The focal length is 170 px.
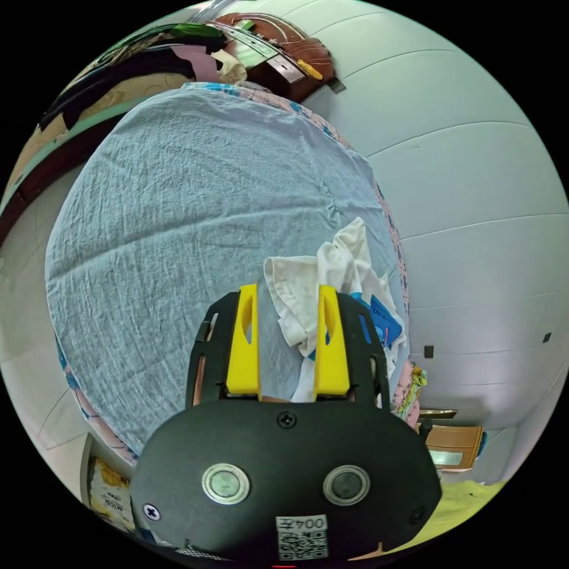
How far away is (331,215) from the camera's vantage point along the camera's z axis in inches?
15.60

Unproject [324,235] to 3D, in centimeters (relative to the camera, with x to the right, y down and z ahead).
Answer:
(8.5, -12.6, 36.6)

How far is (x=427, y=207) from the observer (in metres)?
0.788

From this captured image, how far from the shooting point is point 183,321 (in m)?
0.171

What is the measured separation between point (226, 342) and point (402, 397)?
1.764m

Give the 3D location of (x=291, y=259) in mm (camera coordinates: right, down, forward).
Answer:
(8, -50, 275)

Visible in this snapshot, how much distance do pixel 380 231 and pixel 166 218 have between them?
79.1 cm

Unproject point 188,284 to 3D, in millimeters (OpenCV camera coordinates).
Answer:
(-117, -7, 178)

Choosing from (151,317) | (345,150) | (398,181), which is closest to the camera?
(151,317)

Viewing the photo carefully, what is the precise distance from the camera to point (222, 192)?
0.212 m

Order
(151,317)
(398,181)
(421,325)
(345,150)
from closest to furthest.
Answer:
(151,317)
(345,150)
(398,181)
(421,325)

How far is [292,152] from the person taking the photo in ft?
1.074

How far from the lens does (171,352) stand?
0.515 ft

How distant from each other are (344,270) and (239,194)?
223 millimetres

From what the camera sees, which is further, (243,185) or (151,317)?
(243,185)

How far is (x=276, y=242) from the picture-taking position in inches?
10.72

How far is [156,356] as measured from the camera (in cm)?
14.4

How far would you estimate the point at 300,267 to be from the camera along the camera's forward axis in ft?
0.952

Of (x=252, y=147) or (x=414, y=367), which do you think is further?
(x=414, y=367)

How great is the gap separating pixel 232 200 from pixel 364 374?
0.855 ft

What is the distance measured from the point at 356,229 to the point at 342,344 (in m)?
0.351

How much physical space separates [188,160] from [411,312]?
1.691m

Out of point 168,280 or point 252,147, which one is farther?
point 252,147
